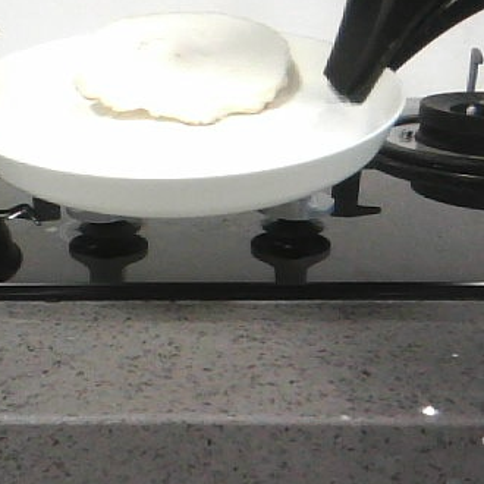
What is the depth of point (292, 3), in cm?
74.6
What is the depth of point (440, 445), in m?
0.233
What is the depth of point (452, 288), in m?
0.309
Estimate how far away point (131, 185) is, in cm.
22.9
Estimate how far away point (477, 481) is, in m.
0.237
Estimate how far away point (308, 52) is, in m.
0.354
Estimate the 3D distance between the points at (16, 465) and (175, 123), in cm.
15.5
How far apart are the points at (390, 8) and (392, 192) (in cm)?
54.6
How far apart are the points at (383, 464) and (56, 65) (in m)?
0.248
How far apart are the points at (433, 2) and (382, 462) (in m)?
0.187
